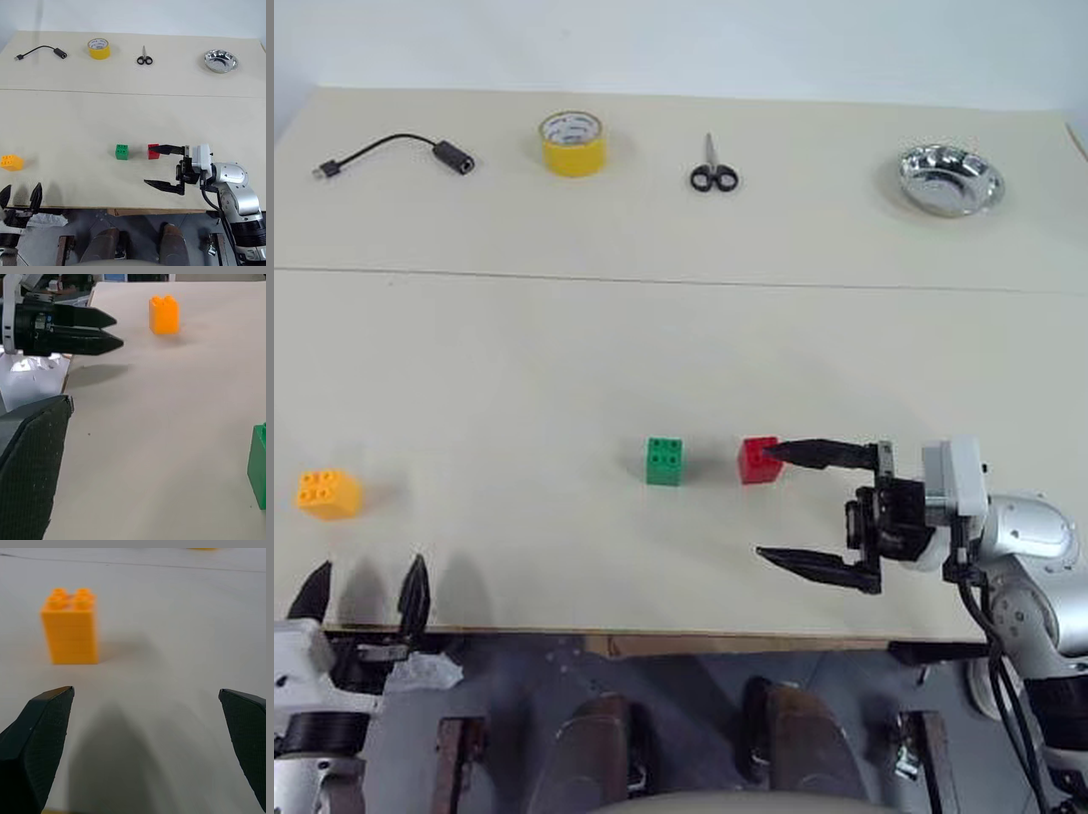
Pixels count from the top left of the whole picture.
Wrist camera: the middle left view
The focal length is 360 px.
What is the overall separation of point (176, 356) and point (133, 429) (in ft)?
0.48

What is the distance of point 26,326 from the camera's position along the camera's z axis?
1.147 feet

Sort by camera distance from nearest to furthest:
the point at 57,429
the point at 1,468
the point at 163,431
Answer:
the point at 1,468
the point at 57,429
the point at 163,431

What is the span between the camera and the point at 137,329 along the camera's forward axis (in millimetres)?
478

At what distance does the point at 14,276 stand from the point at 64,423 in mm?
290

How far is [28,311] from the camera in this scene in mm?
351

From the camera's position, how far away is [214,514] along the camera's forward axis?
0.681 feet

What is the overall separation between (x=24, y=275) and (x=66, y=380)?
107mm

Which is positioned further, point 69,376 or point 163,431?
point 69,376

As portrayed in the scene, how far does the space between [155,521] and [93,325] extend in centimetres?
25.7

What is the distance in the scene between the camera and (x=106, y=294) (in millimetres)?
631

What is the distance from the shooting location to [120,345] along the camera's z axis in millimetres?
364

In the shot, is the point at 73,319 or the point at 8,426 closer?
the point at 8,426

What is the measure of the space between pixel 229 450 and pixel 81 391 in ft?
0.49

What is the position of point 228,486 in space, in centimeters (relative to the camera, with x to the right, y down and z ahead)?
(6.0, 5.0, 22.6)

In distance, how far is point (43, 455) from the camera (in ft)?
0.28

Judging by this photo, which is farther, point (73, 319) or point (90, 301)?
point (90, 301)

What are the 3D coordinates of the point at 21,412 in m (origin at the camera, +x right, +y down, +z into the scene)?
(-0.025, 0.001, 0.087)

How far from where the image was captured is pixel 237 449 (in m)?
0.25

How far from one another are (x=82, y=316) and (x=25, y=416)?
328 millimetres

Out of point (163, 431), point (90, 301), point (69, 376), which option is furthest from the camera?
point (90, 301)

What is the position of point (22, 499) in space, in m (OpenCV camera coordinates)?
(-0.021, 0.018, 0.074)

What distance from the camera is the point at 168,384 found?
13.57 inches
